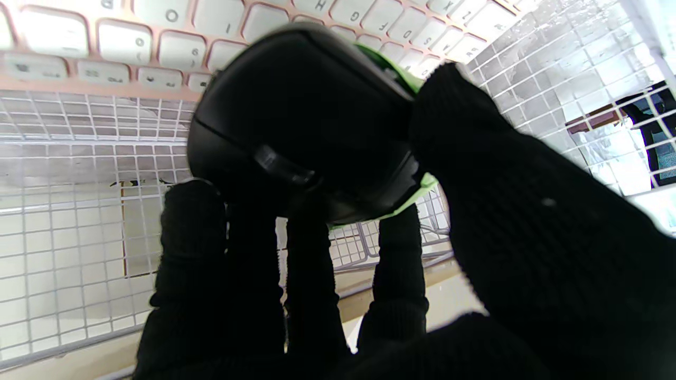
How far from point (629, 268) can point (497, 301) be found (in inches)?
0.79

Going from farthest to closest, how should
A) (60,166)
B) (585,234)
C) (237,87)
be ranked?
(60,166) → (237,87) → (585,234)

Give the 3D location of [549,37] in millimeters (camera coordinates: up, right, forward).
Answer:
(154, 220, 281)

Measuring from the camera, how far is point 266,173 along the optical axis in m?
0.094

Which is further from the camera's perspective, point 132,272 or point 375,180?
point 132,272

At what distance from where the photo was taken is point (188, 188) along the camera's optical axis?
93mm

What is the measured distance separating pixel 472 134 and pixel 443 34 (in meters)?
0.121

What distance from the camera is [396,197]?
108mm

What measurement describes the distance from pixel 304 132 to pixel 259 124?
0.013 meters

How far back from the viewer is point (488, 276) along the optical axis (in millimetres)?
55

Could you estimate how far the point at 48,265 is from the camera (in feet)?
0.965

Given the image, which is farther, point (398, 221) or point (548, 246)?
point (398, 221)

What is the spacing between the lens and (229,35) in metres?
0.114

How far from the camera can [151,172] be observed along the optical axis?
0.346m

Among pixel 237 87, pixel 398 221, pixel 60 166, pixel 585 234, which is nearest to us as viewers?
pixel 585 234

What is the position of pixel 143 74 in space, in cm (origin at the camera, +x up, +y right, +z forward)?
(5.0, -7.6, 11.9)

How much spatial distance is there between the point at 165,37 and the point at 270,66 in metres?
0.058

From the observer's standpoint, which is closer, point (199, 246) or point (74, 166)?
point (199, 246)

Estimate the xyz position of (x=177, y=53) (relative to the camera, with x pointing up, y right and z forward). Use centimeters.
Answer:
(5.6, -6.0, 11.5)

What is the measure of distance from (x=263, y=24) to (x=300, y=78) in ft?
0.177

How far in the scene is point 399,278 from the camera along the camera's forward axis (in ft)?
0.404

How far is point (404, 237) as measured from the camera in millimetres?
131
